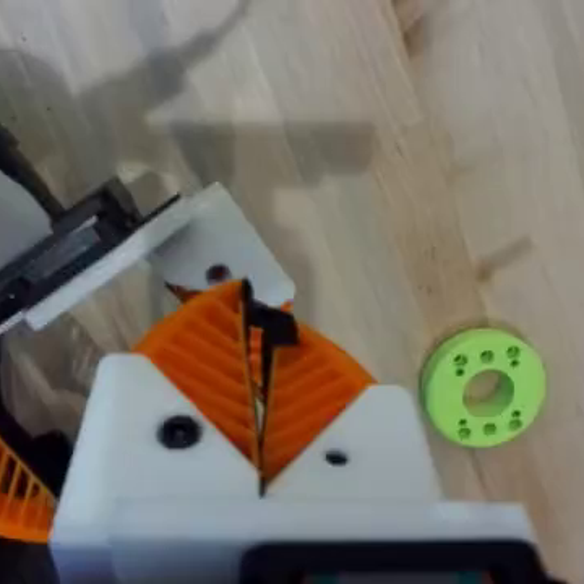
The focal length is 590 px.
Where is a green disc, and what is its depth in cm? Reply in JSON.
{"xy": [480, 420], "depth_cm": 42.9}
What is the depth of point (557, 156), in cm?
40.8
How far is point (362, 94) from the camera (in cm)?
38.8
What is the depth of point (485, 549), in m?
0.10
